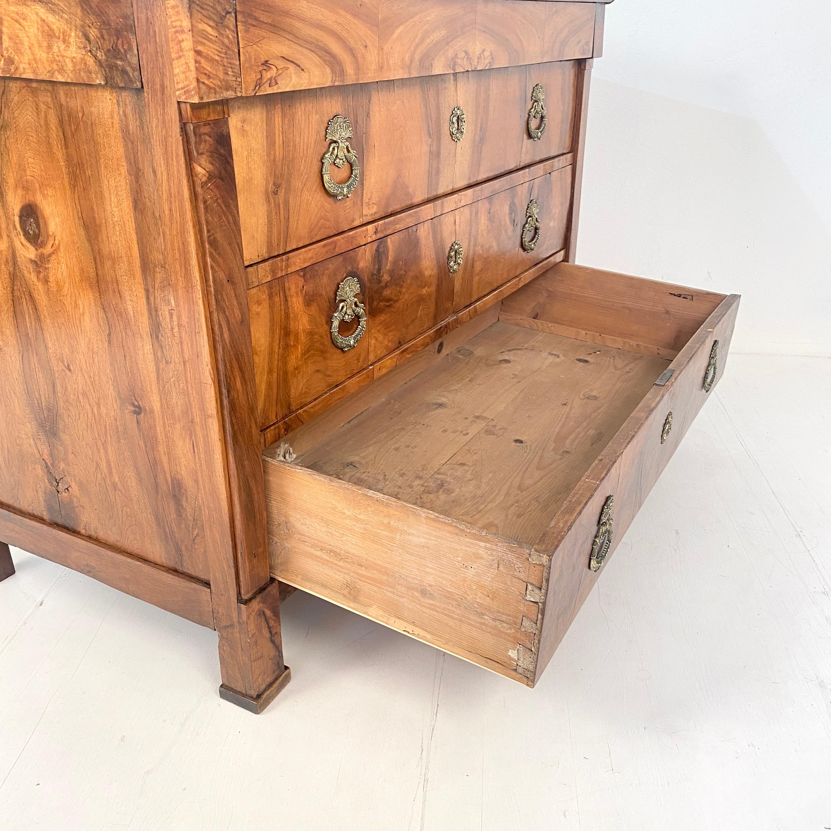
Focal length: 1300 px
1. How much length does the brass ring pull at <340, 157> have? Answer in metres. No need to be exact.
Estimated 0.11 metres.
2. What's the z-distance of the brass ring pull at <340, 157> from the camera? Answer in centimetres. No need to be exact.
It's roughly 173 centimetres from the lens.
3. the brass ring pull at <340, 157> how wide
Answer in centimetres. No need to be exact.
My estimate is 5 centimetres.
